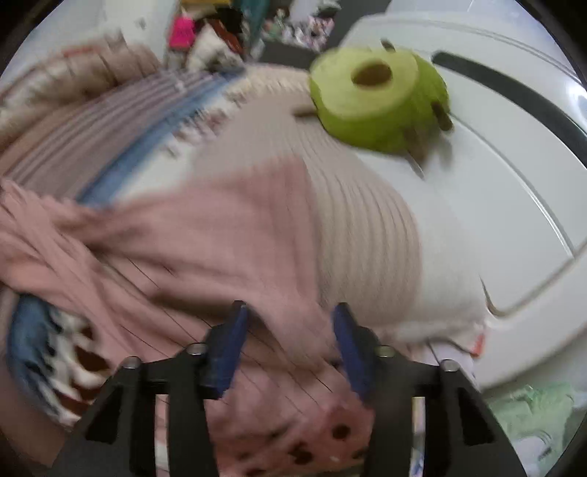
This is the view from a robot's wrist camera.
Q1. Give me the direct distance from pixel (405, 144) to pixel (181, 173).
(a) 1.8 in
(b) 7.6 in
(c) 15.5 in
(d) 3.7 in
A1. c

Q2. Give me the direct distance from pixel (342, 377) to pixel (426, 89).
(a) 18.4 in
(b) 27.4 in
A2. a

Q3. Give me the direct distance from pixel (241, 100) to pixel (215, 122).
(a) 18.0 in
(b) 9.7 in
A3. b

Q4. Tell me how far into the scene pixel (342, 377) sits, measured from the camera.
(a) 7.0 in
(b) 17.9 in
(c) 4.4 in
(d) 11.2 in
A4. a

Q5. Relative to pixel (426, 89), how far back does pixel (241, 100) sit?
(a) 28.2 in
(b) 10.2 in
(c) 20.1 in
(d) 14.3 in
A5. d

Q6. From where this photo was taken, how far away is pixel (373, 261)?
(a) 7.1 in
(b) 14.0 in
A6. a

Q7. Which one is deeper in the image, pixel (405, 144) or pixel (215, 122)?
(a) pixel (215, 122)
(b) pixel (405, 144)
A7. a

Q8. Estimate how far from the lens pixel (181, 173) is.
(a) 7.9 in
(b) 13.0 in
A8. b

